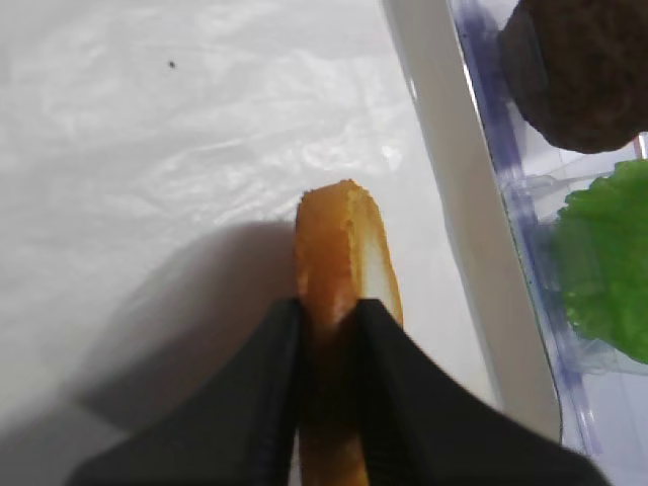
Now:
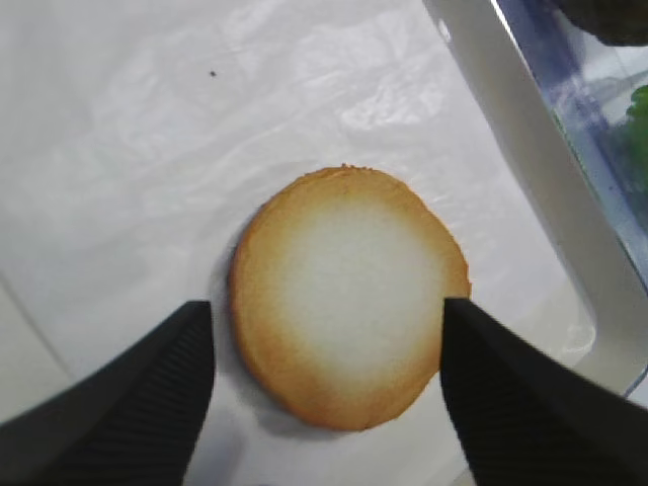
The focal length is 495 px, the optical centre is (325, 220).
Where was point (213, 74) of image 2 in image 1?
[171, 65]
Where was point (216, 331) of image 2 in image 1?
[107, 370]
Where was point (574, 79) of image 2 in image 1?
[514, 170]
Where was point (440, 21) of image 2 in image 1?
[411, 81]
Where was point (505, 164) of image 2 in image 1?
[448, 237]
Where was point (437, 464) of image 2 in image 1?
out of view
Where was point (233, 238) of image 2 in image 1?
[155, 258]
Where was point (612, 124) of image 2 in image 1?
[540, 220]
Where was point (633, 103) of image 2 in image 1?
[565, 205]
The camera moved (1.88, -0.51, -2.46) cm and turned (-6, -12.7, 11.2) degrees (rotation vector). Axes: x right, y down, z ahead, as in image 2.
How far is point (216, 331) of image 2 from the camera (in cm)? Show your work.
Match in image 1: (107, 370)
Lens distortion: small
Corrected for the turn = (107, 370) rotated by (6, 12.7, -11.2) degrees = (256, 333)
Disparity in x = 256 - 216 = 40 px
Pixels from centre = 256 - 325 = -69 px
Depth = (focal length * move right - pixels from centre * move ahead) / disparity = (495 * 1.88 - (-69) * (-2.46)) / 40 = (930.6 - 169.74) / 40 = 760.86 / 40 = 19.0 cm
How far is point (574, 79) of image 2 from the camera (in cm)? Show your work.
Match in image 1: (514, 170)
Lens distortion: small
Corrected for the turn = (514, 170) rotated by (6, 12.7, -11.2) degrees = (638, 55)
Disparity in x = 638 - 574 = 64 px
Pixels from centre = 638 - 325 = 313 px
Depth = (focal length * move right - pixels from centre * move ahead) / disparity = (495 * 1.88 - 313 * (-2.46)) / 64 = (930.6 - (-769.98)) / 64 = 1700.58 / 64 = 26.6 cm
